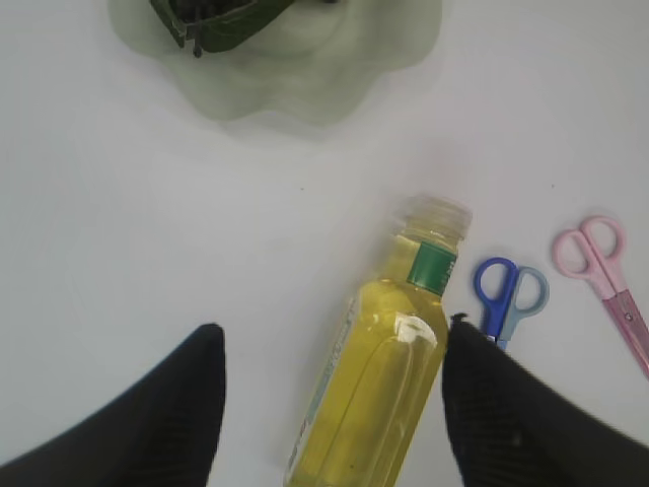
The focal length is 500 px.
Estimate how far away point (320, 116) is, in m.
0.36
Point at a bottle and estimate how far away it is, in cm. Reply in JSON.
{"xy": [372, 391], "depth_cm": 29.2}
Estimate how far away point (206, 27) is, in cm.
30.7
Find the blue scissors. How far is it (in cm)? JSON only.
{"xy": [503, 315], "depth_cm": 34.7}
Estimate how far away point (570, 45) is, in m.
0.36
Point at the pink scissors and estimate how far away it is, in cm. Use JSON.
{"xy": [602, 271], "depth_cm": 35.0}
